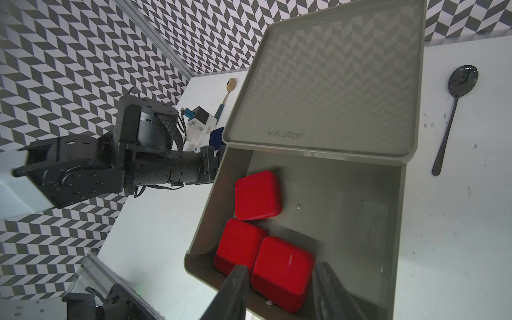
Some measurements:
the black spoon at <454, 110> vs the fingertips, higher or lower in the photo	higher
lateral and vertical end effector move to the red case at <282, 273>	right: 7 mm, then down: 85 mm
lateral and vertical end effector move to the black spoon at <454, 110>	right: 326 mm, then up: 31 mm
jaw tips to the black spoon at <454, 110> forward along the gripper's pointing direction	272 mm
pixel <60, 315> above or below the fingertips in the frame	below
